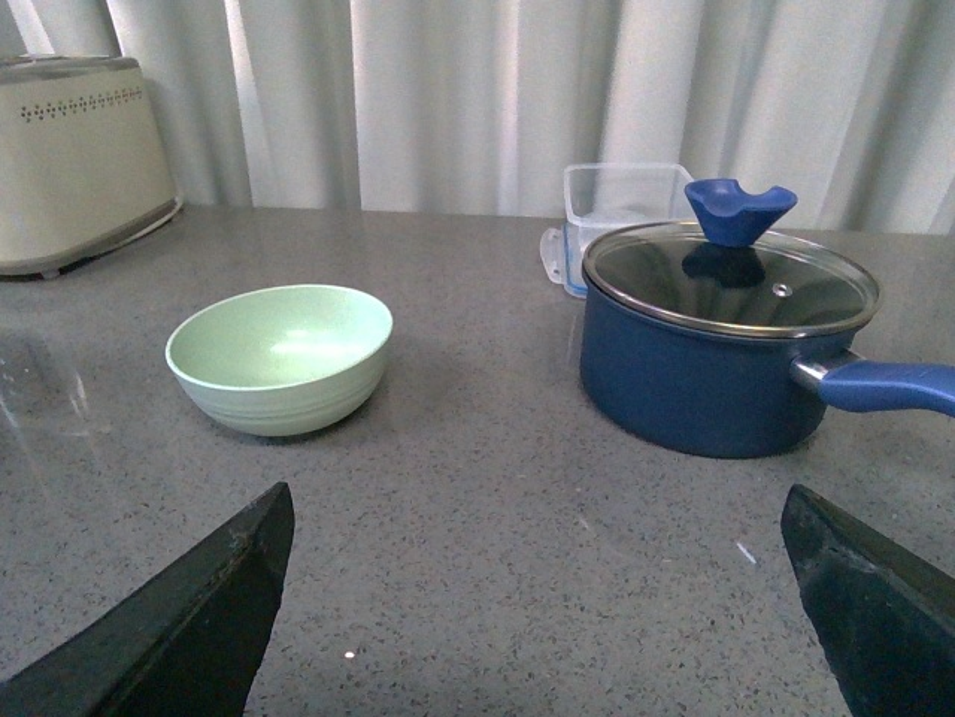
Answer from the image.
If the photo were rotated 180 degrees, which side would the green bowl located at [284, 359] end up on, right or left? Right
Poking the green bowl located at [284, 359] so it moves toward the image's vertical centre line: left or right side? Left
